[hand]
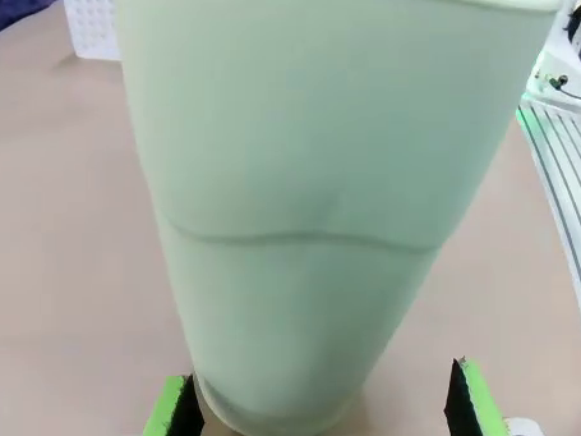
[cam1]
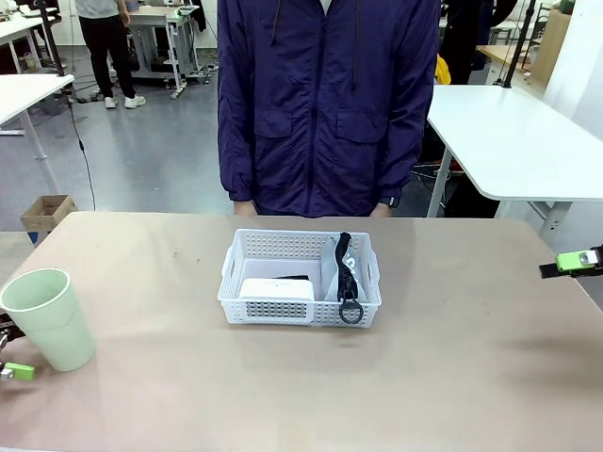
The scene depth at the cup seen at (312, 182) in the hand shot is 0.074 m.
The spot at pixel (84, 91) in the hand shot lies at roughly 0.342 m from the camera.
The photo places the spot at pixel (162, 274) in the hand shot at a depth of 0.211 m.
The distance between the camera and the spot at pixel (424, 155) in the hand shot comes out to 0.073 m.
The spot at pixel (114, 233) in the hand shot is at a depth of 0.228 m.
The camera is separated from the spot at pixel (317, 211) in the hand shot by 0.079 m.
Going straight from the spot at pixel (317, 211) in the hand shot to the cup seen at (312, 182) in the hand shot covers 0.007 m.
